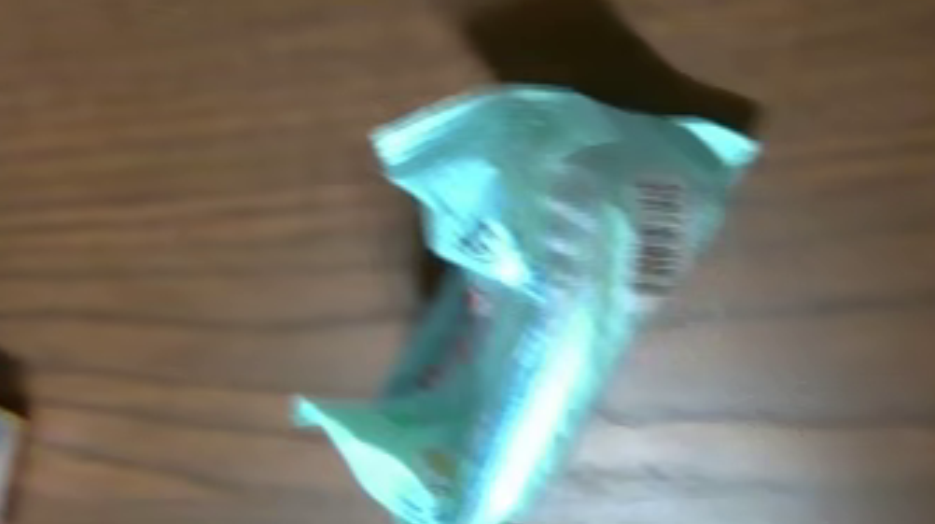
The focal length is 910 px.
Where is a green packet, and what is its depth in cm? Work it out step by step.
Pixel: (566, 189)
Edges: (352, 471), (595, 104)
Span in the image = √((595 − 352)² + (471 − 104)²) = 440 px
Physical span ≈ 9.3 cm
Distance = focal length × physical span ÷ span in the image = 910 × 9.3 ÷ 440 = 19.2 cm
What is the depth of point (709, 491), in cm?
23.9
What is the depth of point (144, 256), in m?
0.252
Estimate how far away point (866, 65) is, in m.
0.196
